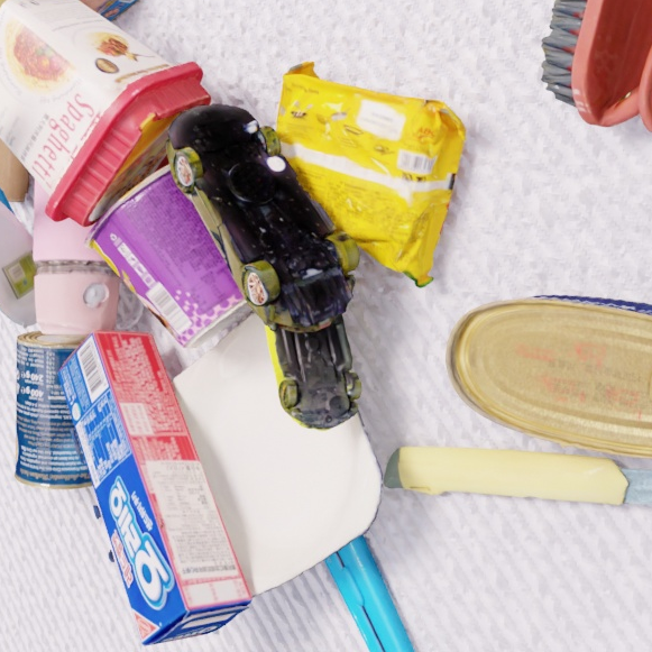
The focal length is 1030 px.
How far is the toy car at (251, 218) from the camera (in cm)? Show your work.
Edge pixels: (182, 113), (337, 318)
Actual span ≈ 15.3 cm
Span in the image = √((337 − 182)² + (318 − 113)²) = 257 px
Depth = focal length × actual span ÷ span in the image = 1030 × 15.3 ÷ 257 = 61.3 cm
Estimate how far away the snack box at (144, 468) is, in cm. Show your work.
Edge pixels: (94, 333), (201, 634)
Actual span ≈ 21.3 cm
Span in the image = √((201 − 94)² + (634 − 333)²) = 319 px
Depth = focal length × actual span ÷ span in the image = 1030 × 21.3 ÷ 319 = 68.8 cm
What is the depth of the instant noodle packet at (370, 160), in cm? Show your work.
Edge pixels: (274, 127), (454, 183)
Actual span ≈ 11.4 cm
Span in the image = √((454 − 274)² + (183 − 127)²) = 189 px
Depth = focal length × actual span ÷ span in the image = 1030 × 11.4 ÷ 189 = 62.1 cm
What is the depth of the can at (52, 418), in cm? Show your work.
Edge pixels: (53, 335), (53, 488)
Actual span ≈ 11.7 cm
Span in the image = 488 − 335 = 153 px
Depth = focal length × actual span ÷ span in the image = 1030 × 11.7 ÷ 153 = 78.8 cm
